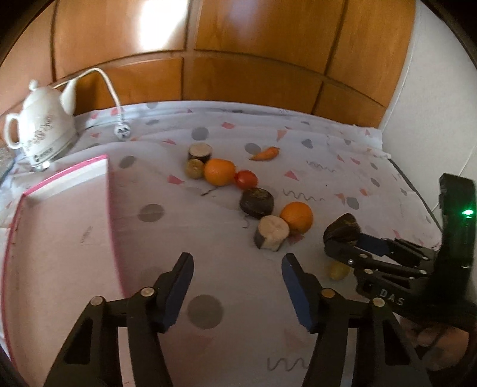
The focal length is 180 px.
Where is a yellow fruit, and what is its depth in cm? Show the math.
Position in the image: (297, 214)
Opposite edges: (289, 203), (307, 231)
Size in pixels = √((307 - 289)² + (231 - 203)²) = 33 px
True size ≈ 3.7 cm
Distance = focal length · true size / size in pixels = 180 · 3.7 / 33 = 20.2 cm
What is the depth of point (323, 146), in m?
0.385
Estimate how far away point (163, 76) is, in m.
0.328
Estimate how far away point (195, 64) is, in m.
0.329
